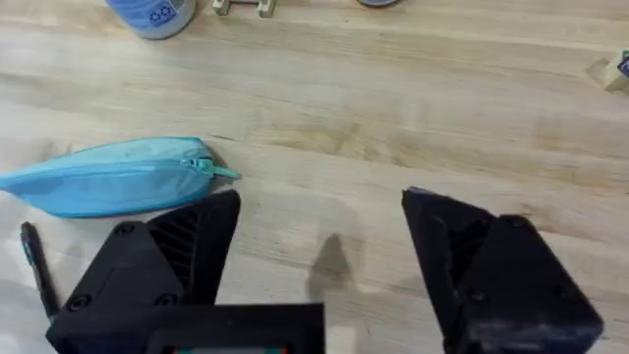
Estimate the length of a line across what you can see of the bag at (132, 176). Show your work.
Real span ≈ 23.0 cm
Endpoints: (14, 194), (215, 164)
Span in pixels = √((215 - 14)² + (194 - 164)²) = 203 px
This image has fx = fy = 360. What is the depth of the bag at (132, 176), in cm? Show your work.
Distance = focal length × real span / span in pixels = 360 × 23.0 / 203 = 40.8 cm
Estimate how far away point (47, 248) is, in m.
0.446
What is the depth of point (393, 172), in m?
0.412
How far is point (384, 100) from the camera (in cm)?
44.2
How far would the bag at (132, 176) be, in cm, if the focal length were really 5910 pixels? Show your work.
Distance = focal length × real span / span in pixels = 5910 × 23.0 / 203 = 669.6 cm
